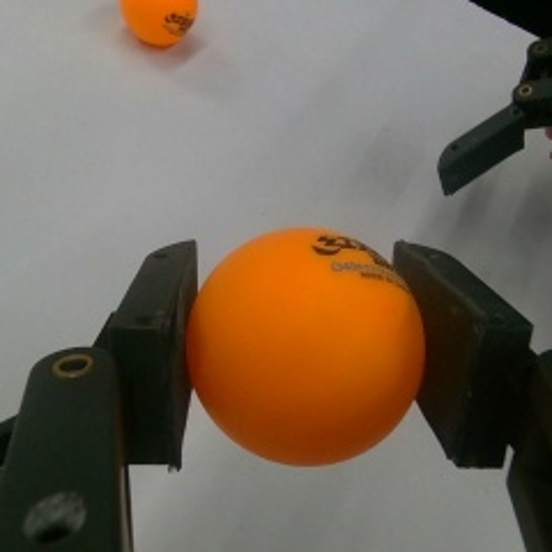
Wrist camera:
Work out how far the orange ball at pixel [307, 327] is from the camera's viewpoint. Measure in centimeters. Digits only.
7.8
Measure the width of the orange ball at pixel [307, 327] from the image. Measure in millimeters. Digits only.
40
